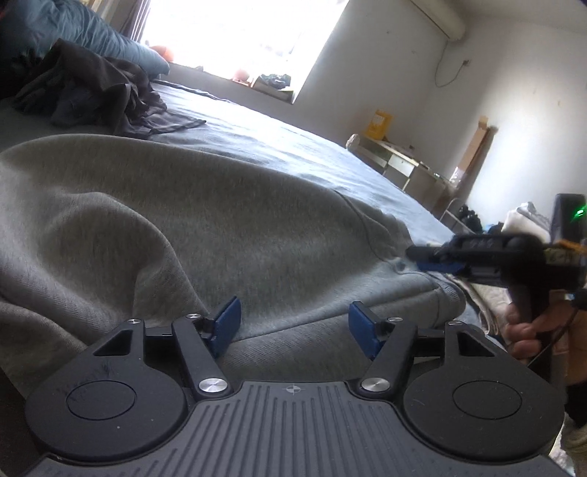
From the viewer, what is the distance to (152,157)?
0.211 metres

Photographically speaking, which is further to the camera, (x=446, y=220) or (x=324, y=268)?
(x=446, y=220)

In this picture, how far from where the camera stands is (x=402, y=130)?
7.772 ft

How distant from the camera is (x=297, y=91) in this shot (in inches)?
80.88

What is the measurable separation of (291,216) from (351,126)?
229.8 centimetres

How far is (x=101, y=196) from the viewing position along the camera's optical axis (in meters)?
0.140

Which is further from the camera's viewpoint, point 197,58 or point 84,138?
point 197,58

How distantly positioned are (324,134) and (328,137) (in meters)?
0.046

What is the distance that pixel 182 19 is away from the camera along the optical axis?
63.33 inches

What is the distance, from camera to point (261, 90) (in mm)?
2036

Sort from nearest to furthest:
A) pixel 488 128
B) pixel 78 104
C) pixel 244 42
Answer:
pixel 78 104 → pixel 488 128 → pixel 244 42

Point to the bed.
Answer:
[294, 143]

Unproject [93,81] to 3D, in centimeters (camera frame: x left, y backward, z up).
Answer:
(33.9, -30.9, 27.1)

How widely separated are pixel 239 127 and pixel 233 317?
741 millimetres

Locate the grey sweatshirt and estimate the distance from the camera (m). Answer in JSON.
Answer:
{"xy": [206, 228], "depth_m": 0.214}

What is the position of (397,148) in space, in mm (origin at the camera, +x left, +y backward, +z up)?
(-880, -2152, 806)

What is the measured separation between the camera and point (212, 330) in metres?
0.102

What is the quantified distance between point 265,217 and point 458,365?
210 millimetres

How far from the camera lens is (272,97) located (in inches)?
80.09
